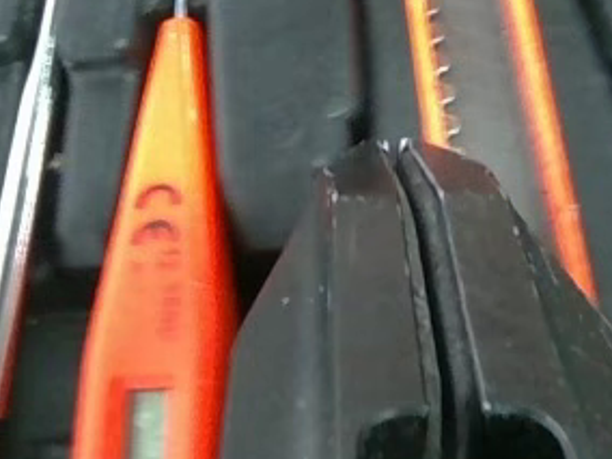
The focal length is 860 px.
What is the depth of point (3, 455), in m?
0.100
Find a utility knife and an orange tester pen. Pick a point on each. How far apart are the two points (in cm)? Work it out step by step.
Utility knife: at (466, 18), depth ≈ 11.3 cm
Orange tester pen: at (158, 317), depth ≈ 9.6 cm
Difference across the image ≈ 5.2 cm
Depth difference = 11.3 - 9.6 = 1.7 cm
Distance = √(difference across the image² + depth difference²) = √(5.2² + 1.7²) = 5.5 cm
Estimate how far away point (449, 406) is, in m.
0.060
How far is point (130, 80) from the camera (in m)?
0.116
